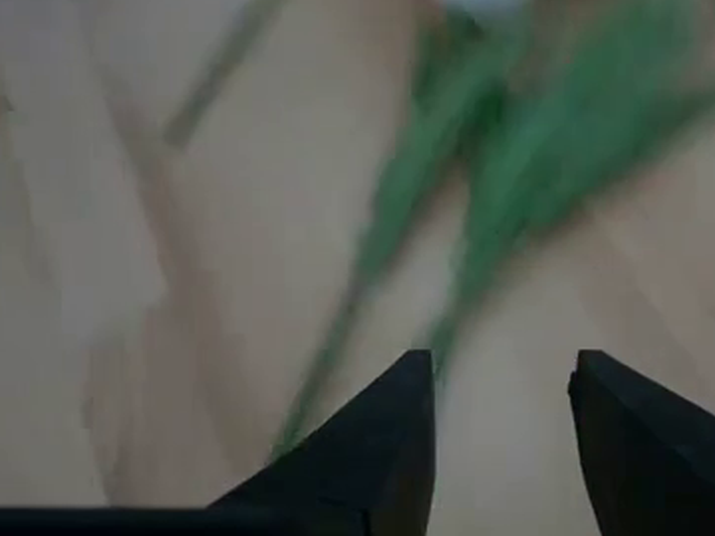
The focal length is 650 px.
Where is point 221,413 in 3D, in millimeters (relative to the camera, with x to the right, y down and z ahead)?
(-45, 49, 226)

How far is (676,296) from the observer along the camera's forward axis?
0.180m

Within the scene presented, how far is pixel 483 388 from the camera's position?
0.194 meters

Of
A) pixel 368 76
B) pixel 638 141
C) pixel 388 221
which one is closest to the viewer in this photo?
pixel 638 141

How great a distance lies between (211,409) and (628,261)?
0.147 m

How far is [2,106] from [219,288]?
0.528 feet

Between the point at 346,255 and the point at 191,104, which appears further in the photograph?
the point at 191,104

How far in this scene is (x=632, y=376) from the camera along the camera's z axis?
8.8cm

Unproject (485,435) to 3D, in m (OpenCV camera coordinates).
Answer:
(0.039, 0.050, 0.189)

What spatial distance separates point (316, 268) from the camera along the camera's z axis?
230 mm

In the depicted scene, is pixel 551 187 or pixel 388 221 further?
pixel 388 221

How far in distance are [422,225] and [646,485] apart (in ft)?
0.503

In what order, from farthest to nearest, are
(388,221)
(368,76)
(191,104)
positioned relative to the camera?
(191,104), (368,76), (388,221)

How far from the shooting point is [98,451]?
0.240 meters

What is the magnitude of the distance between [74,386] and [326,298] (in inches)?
4.05

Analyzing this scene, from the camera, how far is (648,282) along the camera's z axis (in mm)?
184

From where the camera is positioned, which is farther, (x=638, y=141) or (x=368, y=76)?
(x=368, y=76)

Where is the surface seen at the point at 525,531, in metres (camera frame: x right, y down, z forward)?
(0.047, 0.074, 0.177)

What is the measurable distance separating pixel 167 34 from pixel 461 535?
0.792 feet

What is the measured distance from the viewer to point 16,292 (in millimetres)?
280

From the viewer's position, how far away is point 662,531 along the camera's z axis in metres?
0.068

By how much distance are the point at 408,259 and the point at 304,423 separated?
63mm

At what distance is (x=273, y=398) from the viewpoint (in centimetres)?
22.0
